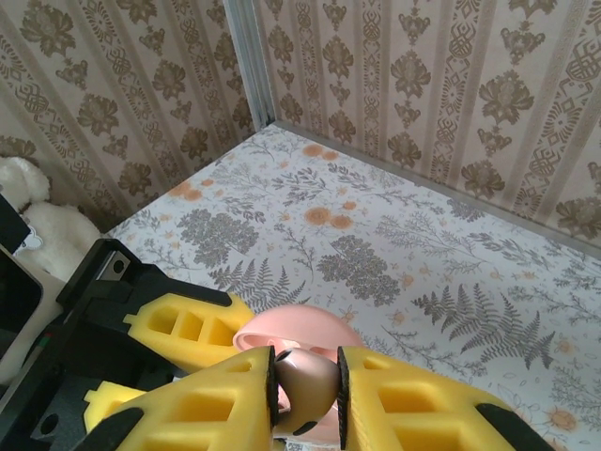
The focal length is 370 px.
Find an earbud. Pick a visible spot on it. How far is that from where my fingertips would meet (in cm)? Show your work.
Where the fingertips would meet: pixel (307, 365), depth ≈ 9.3 cm
Earbud: pixel (307, 376), depth ≈ 8.2 cm
Forward = object depth − fingertip depth = 8.2 − 9.3 = -1.1 cm
Right of the fingertips ≈ 0.0 cm
Down from the fingertips ≈ -0.2 cm
Distance = √(forward² + right² + down²) = √((-1.1)² + 0.0² + (-0.2)²) = 1.1 cm
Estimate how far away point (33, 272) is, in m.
0.128
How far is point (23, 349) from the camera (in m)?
0.134
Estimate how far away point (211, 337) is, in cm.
13.7
